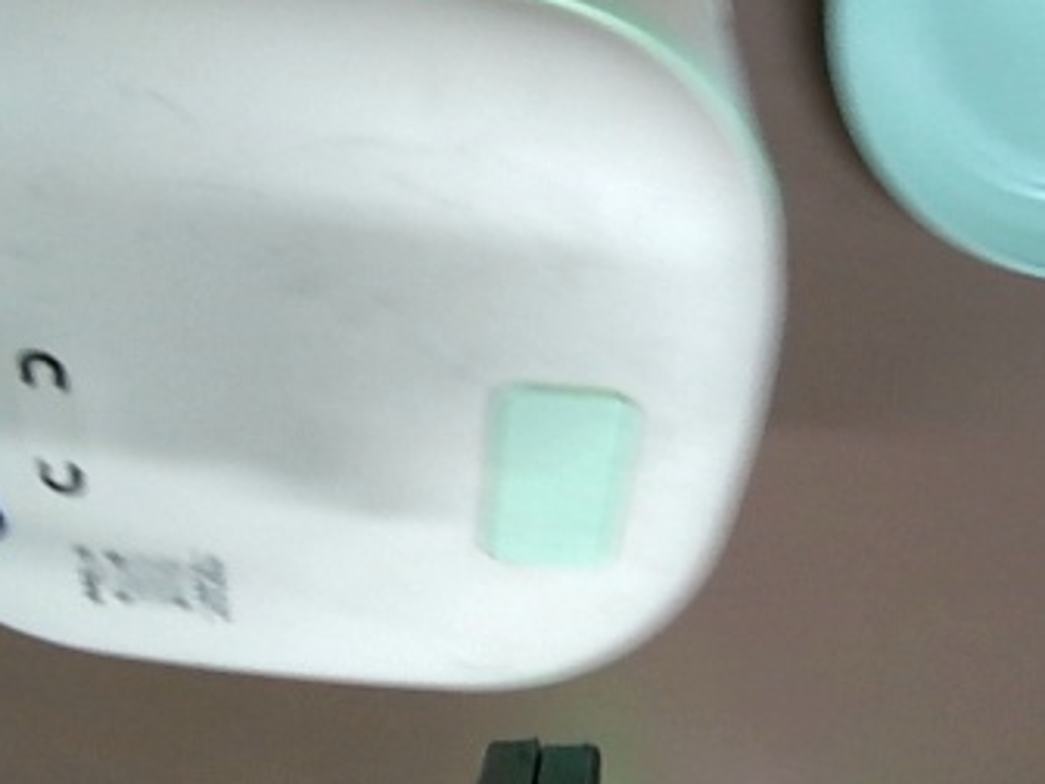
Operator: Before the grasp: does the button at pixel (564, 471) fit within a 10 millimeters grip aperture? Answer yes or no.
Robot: no
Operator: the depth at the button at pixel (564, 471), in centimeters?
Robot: 22.7 centimeters
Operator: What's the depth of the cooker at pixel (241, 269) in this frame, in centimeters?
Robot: 20.1 centimeters
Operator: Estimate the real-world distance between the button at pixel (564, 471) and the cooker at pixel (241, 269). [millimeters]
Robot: 69 millimeters
